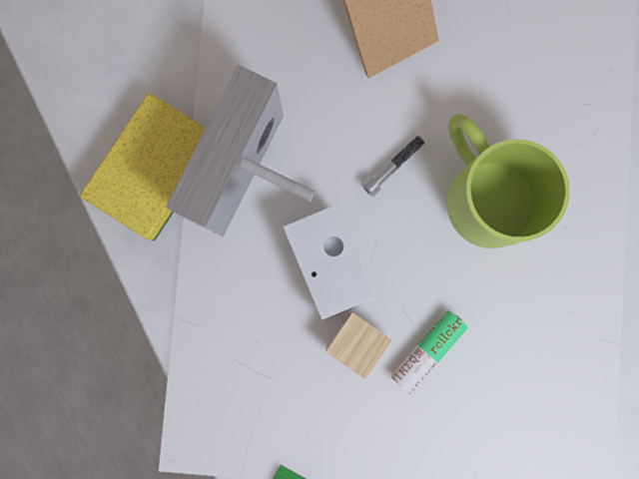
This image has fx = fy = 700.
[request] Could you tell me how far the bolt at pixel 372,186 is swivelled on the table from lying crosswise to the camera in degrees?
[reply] 43
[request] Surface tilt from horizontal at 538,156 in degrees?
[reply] 90
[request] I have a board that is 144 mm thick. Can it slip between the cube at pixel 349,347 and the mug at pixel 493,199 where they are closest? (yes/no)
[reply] No
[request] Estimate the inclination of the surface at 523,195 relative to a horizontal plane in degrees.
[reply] 0
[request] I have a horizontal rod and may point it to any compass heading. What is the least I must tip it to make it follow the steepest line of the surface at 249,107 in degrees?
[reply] 0
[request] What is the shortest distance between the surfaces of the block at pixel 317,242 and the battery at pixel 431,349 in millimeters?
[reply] 53
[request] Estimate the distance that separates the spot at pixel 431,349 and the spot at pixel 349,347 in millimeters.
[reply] 66
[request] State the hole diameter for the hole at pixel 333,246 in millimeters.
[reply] 15
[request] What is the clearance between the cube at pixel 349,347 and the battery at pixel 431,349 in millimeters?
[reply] 18
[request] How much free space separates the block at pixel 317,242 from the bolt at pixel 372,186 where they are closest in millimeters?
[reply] 30
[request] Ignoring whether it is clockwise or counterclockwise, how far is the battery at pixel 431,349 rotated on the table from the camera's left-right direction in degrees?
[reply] 49
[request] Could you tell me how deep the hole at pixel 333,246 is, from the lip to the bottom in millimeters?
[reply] 14
